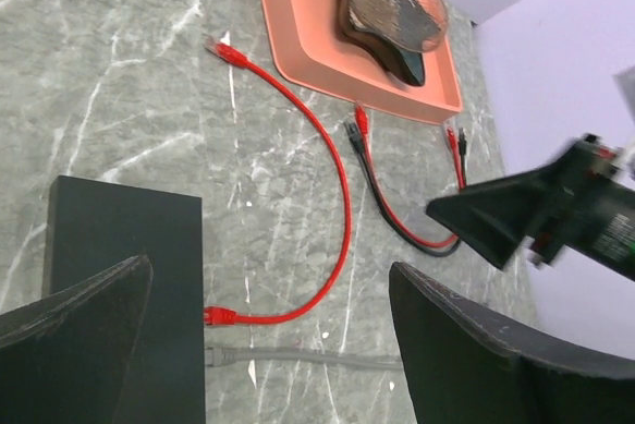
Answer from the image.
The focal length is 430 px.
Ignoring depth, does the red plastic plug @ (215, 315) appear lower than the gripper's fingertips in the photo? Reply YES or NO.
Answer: YES.
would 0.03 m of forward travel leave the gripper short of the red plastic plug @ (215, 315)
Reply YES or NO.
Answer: YES.
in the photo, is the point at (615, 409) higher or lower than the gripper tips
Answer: Lower.
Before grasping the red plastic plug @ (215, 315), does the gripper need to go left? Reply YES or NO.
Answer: YES.
